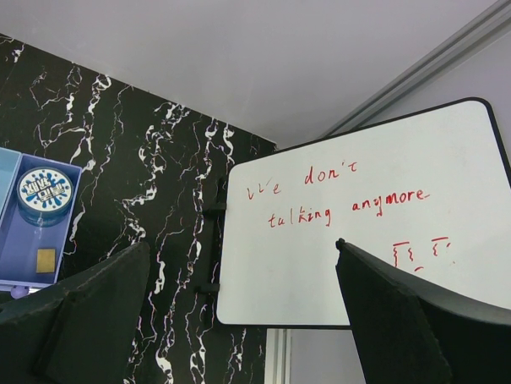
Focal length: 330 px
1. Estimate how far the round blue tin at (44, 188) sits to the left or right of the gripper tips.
Roughly 25.7 cm left.
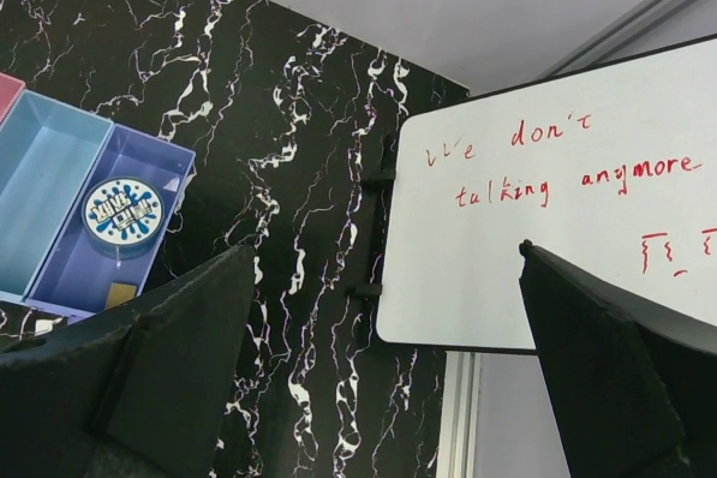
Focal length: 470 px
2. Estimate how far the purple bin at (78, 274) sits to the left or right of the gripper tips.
Roughly 28.7 cm left.
